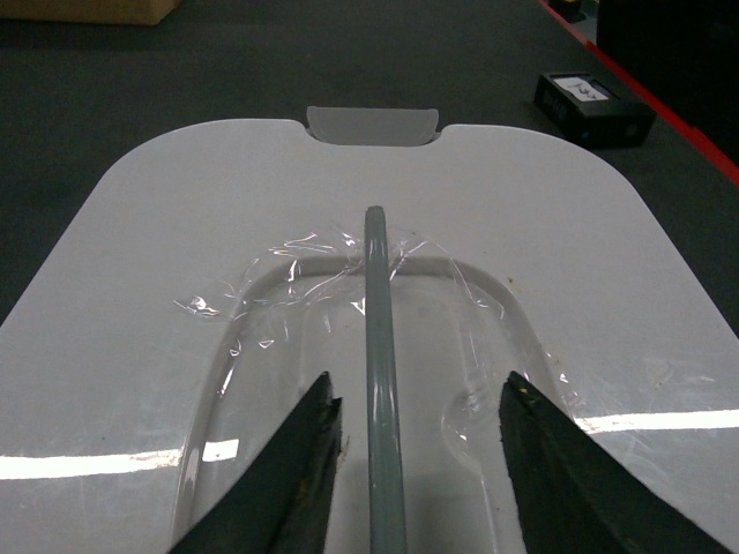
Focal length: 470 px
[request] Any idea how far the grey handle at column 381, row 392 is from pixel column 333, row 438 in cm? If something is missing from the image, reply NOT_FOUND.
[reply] 1.3
